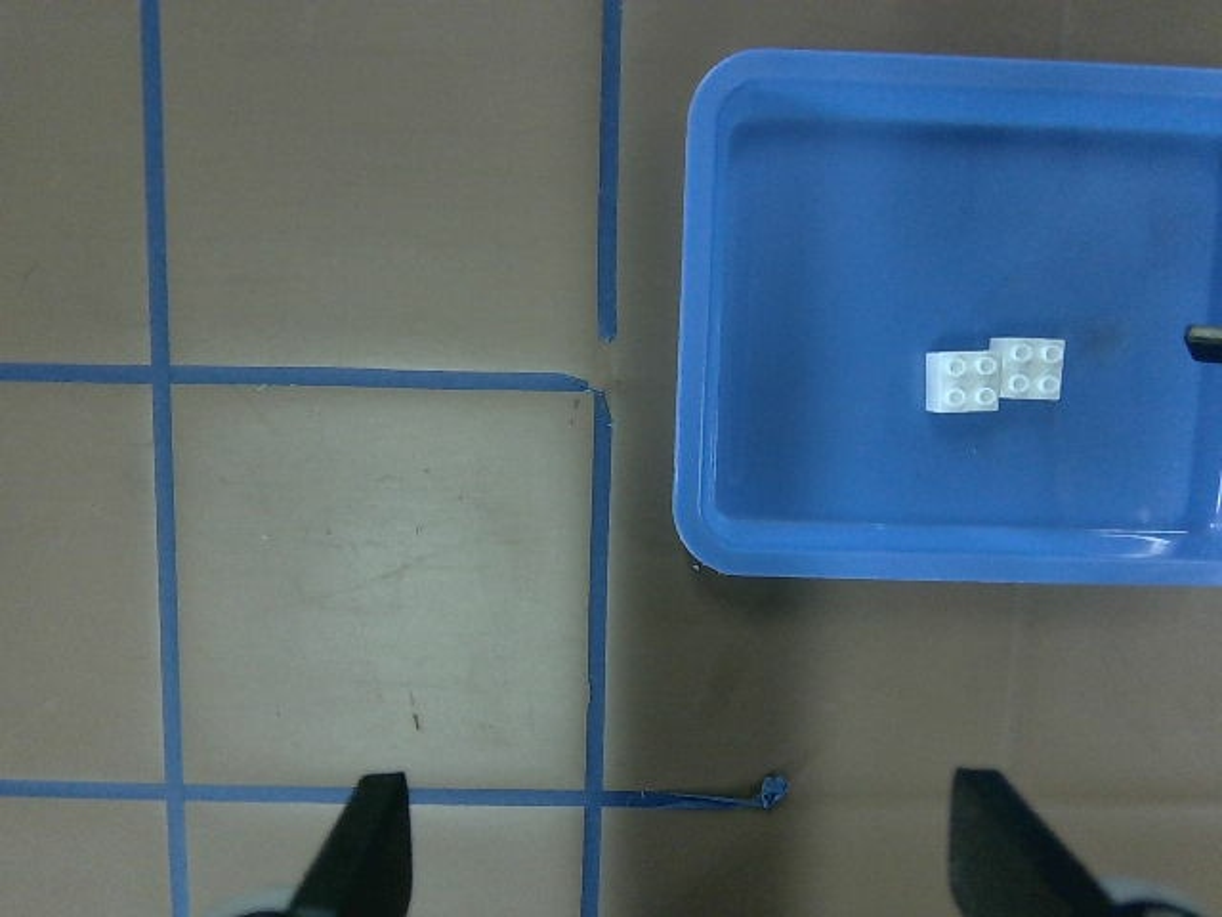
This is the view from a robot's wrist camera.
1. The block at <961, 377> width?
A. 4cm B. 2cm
A
